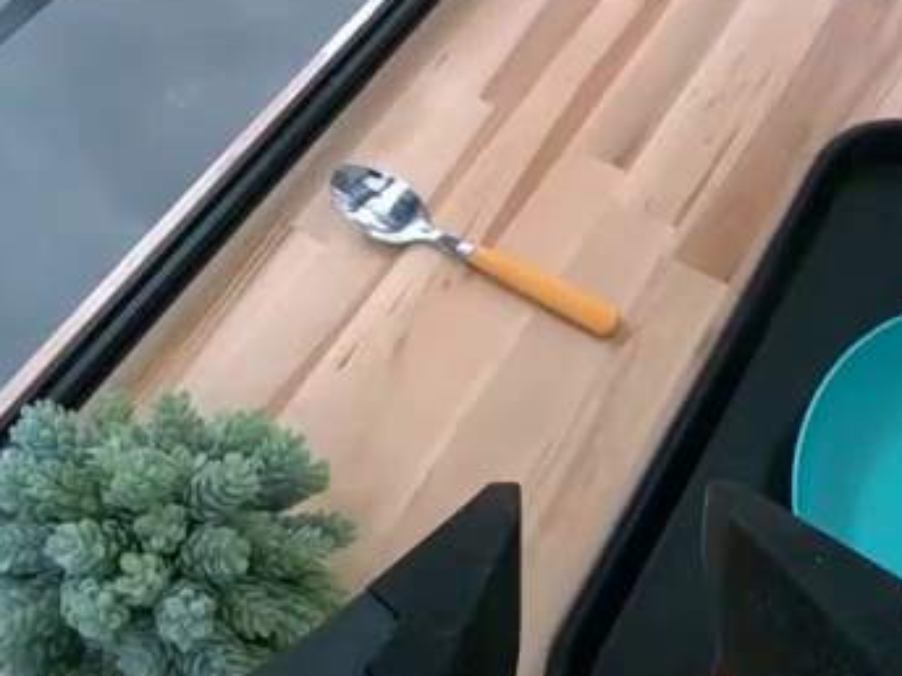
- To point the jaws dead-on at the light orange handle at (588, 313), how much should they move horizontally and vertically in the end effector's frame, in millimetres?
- 13 millimetres to the right, 78 millimetres down
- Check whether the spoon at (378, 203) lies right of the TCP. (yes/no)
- no
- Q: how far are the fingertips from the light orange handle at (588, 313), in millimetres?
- 387 millimetres
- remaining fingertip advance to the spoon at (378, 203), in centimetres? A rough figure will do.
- 42 centimetres
